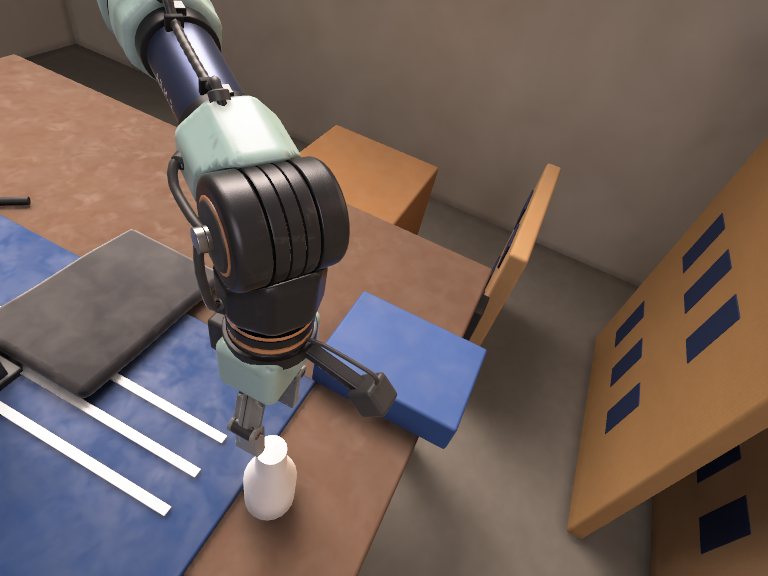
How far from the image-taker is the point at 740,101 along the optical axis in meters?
1.648

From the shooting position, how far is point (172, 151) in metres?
1.022

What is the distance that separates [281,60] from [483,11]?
1023 mm

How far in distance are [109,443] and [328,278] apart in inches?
16.50

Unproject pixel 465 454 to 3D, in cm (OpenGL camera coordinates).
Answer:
(25.8, -52.7, -147.6)

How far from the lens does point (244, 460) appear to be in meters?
0.593

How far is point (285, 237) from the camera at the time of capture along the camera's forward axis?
0.251m

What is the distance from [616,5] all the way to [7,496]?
6.752ft

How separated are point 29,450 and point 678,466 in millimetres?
1171

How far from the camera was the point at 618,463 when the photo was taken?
1246 millimetres

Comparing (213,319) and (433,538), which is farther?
(433,538)

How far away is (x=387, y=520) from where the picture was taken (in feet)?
4.252

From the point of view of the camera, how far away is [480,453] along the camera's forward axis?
148.8 cm

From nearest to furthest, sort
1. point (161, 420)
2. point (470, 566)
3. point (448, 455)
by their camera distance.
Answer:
point (161, 420)
point (470, 566)
point (448, 455)

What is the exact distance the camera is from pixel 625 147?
1894 millimetres

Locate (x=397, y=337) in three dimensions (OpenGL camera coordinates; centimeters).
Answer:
(2.1, -7.5, -71.0)

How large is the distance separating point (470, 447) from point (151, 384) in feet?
3.645

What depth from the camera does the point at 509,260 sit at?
1174mm

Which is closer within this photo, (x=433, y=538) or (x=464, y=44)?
(x=433, y=538)

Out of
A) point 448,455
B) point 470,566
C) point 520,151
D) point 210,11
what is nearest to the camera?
point 210,11

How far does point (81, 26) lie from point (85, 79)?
1.403 ft

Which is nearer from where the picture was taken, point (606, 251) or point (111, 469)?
point (111, 469)

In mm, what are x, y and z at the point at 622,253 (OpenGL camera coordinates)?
(1112, 161, -2175)
